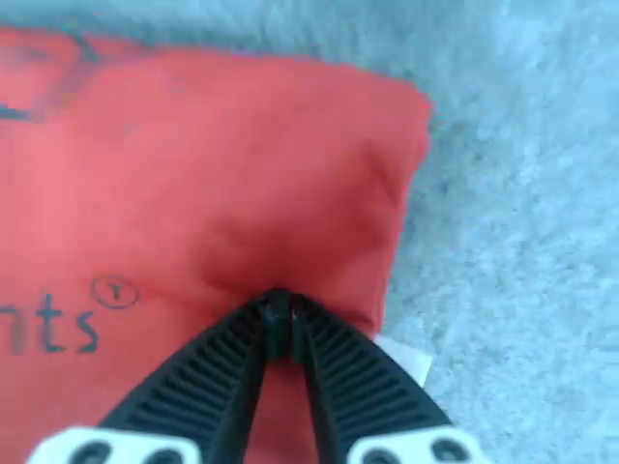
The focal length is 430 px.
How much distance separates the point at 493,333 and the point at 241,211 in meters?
0.10

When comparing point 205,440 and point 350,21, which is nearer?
point 205,440

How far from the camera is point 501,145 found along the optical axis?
0.498 feet

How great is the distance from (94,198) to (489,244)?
127 mm

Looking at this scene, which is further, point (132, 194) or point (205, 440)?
point (132, 194)

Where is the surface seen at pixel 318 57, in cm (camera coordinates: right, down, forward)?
(0.0, -5.6, 14.0)

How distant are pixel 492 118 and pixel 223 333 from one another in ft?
0.37

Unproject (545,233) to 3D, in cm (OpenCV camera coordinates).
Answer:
(8.2, 0.0, 15.8)

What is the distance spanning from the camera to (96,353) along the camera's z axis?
0.402 ft

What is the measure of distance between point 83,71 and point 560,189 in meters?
0.16

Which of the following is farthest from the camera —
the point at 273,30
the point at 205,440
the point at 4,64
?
the point at 273,30

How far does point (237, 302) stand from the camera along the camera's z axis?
0.13 meters

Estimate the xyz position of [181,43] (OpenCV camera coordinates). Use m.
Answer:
(-0.042, -0.057, 0.133)

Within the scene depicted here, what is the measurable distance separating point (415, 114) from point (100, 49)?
0.09m

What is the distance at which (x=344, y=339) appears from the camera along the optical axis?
4.35 inches

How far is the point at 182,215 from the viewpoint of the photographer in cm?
12.1

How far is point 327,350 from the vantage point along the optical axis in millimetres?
105

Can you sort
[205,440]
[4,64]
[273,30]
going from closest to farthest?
[205,440], [4,64], [273,30]

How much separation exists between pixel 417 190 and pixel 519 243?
0.141 ft

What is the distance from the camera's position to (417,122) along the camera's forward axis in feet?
0.41

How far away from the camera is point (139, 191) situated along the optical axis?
0.392 feet

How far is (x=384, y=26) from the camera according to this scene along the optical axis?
0.468ft

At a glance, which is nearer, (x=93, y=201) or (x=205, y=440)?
(x=205, y=440)
